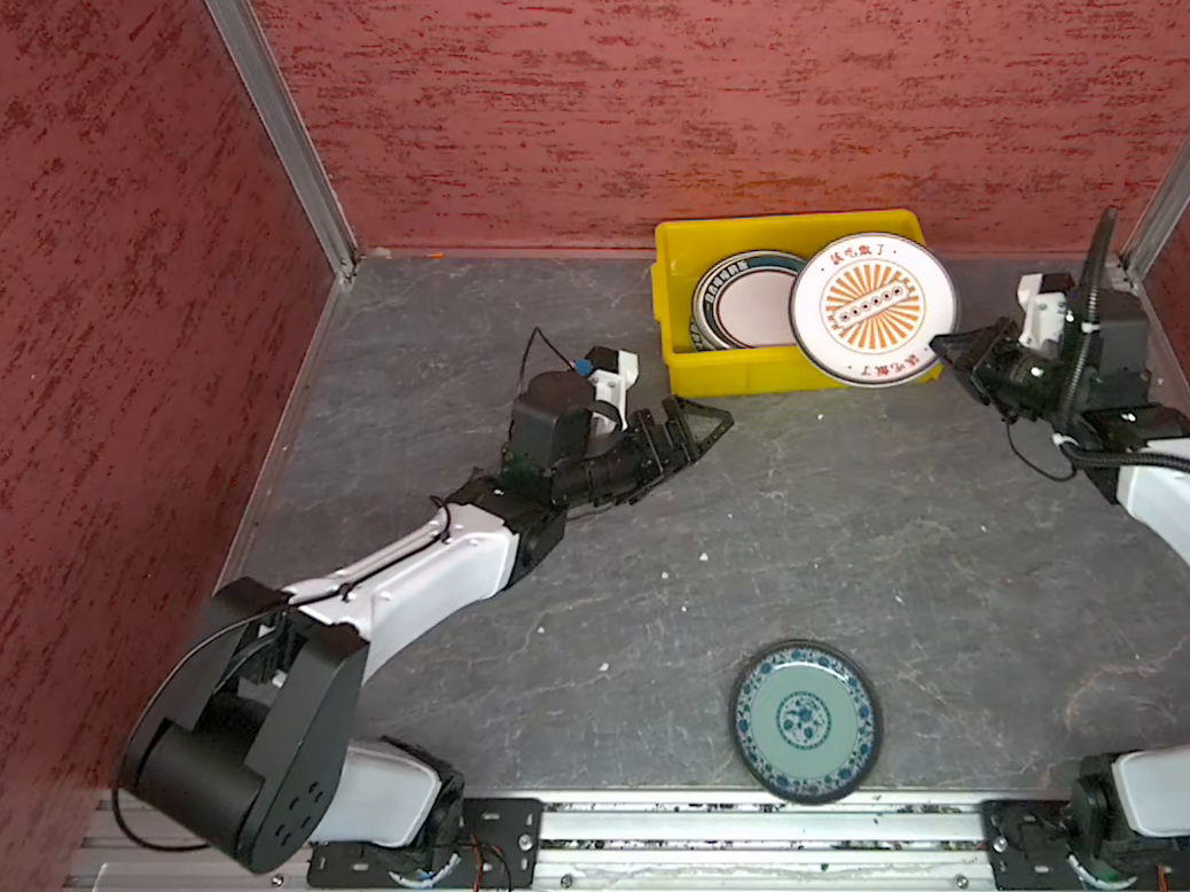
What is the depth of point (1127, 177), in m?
1.183
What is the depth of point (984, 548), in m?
0.959
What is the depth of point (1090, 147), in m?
1.141
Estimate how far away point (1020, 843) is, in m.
0.749
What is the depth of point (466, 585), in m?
0.590
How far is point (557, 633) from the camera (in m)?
0.883
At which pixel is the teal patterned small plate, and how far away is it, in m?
(807, 714), 0.828 m
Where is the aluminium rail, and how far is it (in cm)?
(903, 843), 76.9 cm
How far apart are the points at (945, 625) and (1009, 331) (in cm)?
33.8
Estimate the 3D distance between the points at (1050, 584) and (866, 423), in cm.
28.1
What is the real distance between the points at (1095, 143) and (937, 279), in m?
0.413
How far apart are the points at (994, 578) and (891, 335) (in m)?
0.298
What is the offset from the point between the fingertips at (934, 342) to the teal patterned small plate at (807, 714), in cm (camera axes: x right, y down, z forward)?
-14.0, 37.1, -4.7
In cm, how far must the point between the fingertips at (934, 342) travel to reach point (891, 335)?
4.7
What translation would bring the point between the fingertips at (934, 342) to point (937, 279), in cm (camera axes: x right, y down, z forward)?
1.1, -6.9, 3.2
